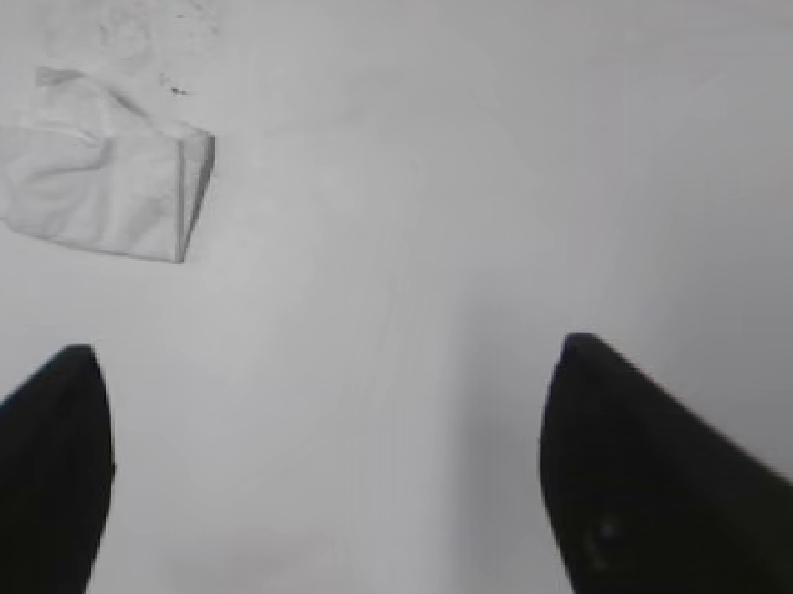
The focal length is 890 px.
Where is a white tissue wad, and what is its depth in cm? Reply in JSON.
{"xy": [92, 175], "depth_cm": 28.8}
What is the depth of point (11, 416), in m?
0.097
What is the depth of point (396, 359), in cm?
28.0
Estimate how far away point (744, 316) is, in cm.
26.6
